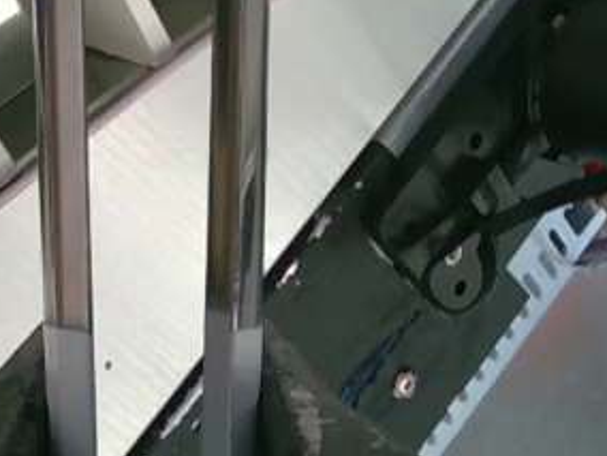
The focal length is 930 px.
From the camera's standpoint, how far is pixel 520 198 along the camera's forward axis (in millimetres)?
359

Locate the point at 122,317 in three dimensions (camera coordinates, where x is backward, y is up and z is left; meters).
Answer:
(-0.283, -0.028, 0.057)

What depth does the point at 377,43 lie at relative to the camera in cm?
31.3

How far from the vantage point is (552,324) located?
41.7cm

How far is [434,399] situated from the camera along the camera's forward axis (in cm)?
38.0

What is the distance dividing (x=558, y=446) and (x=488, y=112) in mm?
185

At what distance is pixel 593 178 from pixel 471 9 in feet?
0.235

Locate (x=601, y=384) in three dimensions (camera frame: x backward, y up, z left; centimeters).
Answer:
(-45.4, -7.2, -13.6)

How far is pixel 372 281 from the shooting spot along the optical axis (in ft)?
1.123

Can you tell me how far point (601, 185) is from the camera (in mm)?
319

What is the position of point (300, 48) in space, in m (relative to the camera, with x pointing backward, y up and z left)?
(-0.294, 0.057, 0.002)

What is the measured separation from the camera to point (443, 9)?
0.328 meters

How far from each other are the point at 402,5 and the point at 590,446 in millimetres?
254

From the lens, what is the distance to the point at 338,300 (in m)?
0.335

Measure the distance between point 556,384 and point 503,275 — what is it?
7.7 cm

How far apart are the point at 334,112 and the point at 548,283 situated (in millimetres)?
145

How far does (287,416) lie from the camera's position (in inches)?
3.94

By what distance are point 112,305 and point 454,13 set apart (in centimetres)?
15.6

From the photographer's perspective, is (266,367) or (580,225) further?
(580,225)
